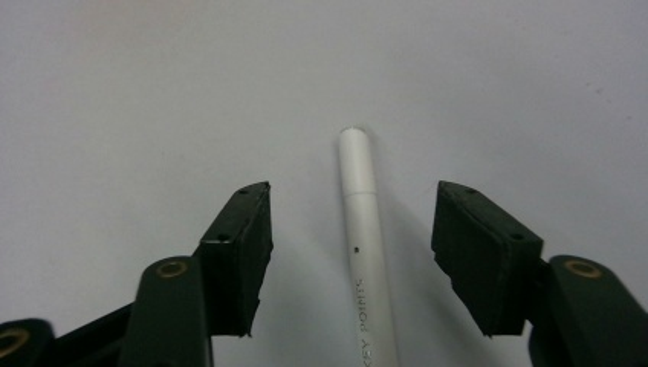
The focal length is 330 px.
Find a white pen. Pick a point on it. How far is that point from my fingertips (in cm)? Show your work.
Where the fingertips would meet: pixel (349, 202), depth ≈ 11.2 cm
White pen: pixel (366, 230), depth ≈ 11.7 cm
Forward = object depth - fingertip depth = 11.7 - 11.2 = 0.5 cm
Right of the fingertips ≈ 0.6 cm
Down from the fingertips ≈ 1.0 cm
Straight-line distance = √(forward² + right² + down²) = √(0.5² + 0.6² + 1.0²) = 1.3 cm
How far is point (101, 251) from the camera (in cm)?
13.4
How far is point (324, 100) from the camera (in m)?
0.147
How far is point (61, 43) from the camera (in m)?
0.170
